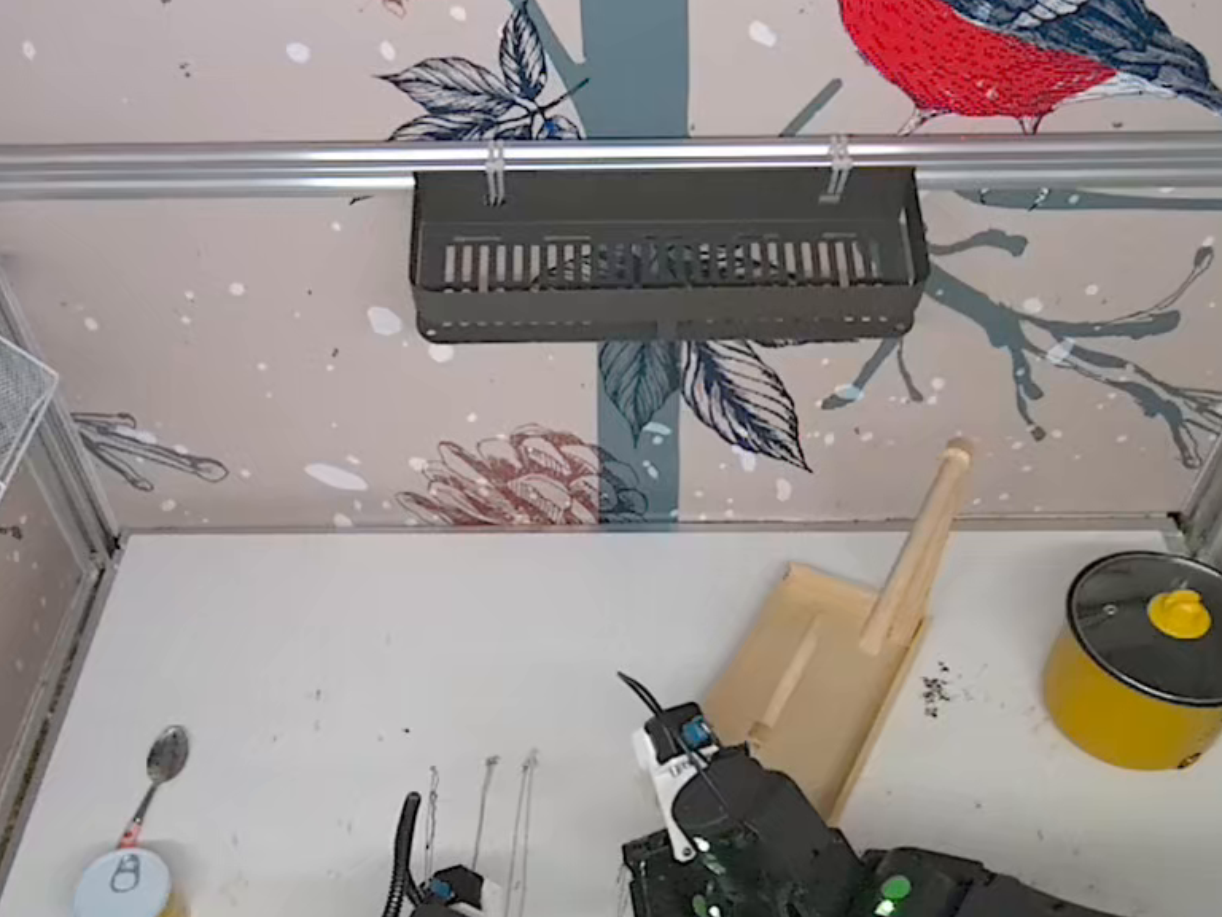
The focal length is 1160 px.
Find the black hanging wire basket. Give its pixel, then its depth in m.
(559, 252), 0.952 m
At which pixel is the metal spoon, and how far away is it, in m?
(167, 752), 1.040 m
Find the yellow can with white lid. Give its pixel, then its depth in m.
(124, 900), 0.907 m
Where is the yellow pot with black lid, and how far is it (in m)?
(1157, 653), 0.971 m
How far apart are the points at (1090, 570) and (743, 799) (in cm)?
57.6
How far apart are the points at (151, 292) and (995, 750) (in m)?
0.878
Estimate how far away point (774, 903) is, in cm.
60.4
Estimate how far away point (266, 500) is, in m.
1.247
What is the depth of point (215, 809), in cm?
103.9
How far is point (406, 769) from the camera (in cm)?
106.1
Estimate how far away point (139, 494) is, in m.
1.238
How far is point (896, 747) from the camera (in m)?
1.057
